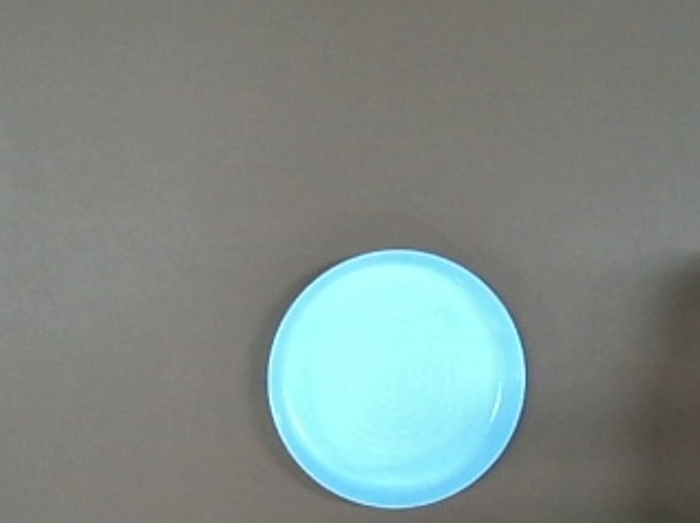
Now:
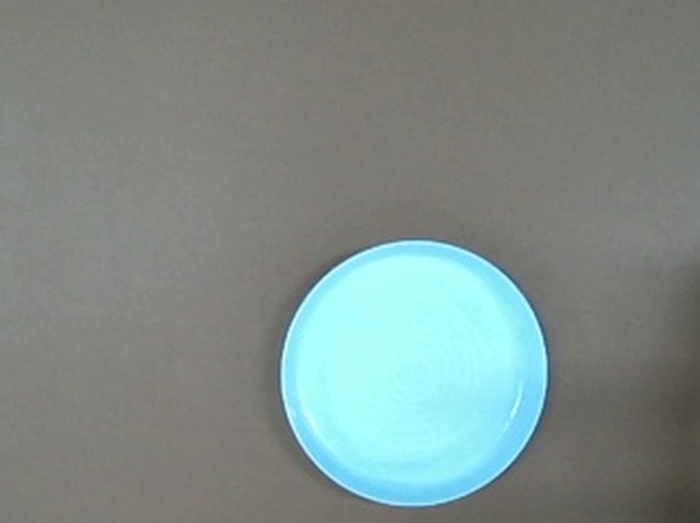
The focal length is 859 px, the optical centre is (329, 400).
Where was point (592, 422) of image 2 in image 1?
[569, 423]
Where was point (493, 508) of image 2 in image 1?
[476, 509]
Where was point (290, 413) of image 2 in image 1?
[277, 420]
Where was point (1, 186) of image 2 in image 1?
out of view
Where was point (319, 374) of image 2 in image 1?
[304, 380]
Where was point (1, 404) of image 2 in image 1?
out of view
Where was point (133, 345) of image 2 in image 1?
[121, 355]
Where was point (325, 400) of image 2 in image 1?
[311, 406]
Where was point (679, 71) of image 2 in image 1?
[643, 87]
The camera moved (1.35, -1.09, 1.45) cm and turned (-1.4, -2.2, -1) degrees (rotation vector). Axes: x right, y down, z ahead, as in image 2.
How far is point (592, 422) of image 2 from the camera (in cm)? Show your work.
Same point in image 1: (569, 423)
Lens distortion: small
Without the rotation = (569, 423) rotated by (1.4, 2.2, 1) degrees = (605, 407)
Disparity in y = 407 - 422 = -15 px
Pixels from centre = 407 - 400 = 7 px
Depth = (focal length × move down - pixels from centre × move ahead) / disparity = (859 × (-1.09) - 7 × 1.45) / (-15) = (-936.31 - 10.15) / (-15) = -946.46 / (-15) = 63.1 cm
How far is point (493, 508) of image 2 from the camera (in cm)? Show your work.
Same point in image 1: (476, 509)
Lens distortion: small
Without the rotation = (476, 509) rotated by (1.4, 2.2, 1) degrees = (508, 491)
Disparity in y = 491 - 508 = -17 px
Pixels from centre = 491 - 400 = 91 px
Depth = (focal length × move down - pixels from centre × move ahead) / disparity = (859 × (-1.09) - 91 × 1.45) / (-17) = (-936.31 - 131.95) / (-17) = -1068.26 / (-17) = 62.8 cm
